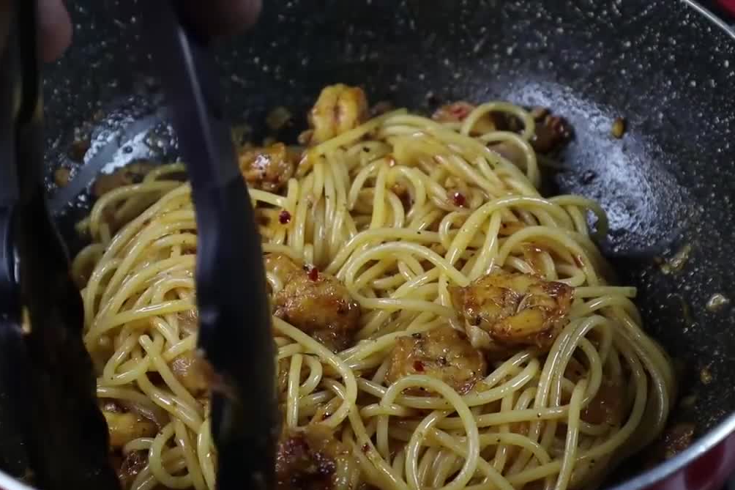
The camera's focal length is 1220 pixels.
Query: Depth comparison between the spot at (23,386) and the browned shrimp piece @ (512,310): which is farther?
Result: the browned shrimp piece @ (512,310)
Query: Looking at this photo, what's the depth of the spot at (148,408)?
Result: 36.8 centimetres
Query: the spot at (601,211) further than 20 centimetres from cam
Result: yes
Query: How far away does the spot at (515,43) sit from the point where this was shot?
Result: 42.9 centimetres
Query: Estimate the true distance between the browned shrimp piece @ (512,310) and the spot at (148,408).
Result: 11.3 centimetres
